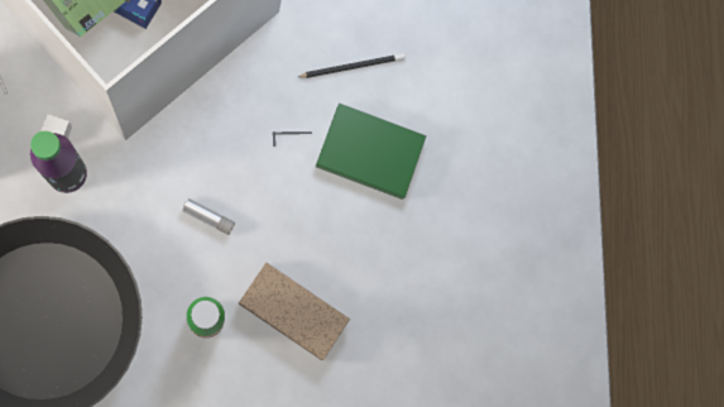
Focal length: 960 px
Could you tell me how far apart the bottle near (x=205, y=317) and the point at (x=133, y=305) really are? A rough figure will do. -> 12 cm.
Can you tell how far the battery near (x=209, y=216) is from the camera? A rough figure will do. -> 116 cm.
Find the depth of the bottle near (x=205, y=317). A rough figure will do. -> 105 cm.
